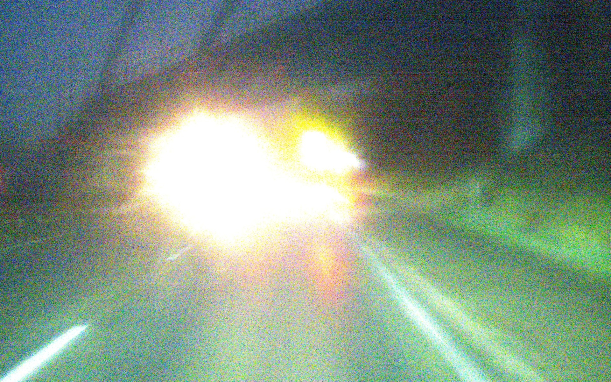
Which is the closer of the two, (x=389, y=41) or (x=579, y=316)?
(x=579, y=316)

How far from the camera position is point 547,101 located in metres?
28.8

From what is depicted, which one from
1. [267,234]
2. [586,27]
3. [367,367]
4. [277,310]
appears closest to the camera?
[367,367]

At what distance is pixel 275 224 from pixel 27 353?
55.3 ft

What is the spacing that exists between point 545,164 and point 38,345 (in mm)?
16422

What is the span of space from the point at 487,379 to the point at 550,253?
1005 centimetres

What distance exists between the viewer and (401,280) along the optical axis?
15.1 m

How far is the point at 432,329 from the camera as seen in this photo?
1089 cm

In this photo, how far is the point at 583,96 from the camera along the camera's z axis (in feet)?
94.1

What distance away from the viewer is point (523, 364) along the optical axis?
8380mm

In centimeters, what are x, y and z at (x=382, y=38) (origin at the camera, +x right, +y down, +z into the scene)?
(307, -574, 4230)

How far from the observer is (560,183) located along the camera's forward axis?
2214 cm

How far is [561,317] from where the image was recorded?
413 inches

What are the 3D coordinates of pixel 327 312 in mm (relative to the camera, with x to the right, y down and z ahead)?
(273, 1406, 12286)

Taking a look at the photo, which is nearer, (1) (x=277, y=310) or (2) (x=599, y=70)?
(1) (x=277, y=310)

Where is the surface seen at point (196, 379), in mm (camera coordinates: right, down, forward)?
(-797, 1429, 8136)

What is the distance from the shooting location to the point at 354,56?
45.7 metres

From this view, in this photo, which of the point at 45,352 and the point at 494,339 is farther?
the point at 494,339

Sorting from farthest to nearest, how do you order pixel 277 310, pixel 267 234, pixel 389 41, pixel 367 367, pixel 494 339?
pixel 389 41
pixel 267 234
pixel 277 310
pixel 494 339
pixel 367 367

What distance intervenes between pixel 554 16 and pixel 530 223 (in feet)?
27.9

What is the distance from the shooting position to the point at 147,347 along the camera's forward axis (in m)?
9.84

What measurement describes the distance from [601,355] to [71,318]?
562cm

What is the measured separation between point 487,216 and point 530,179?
4.08 metres
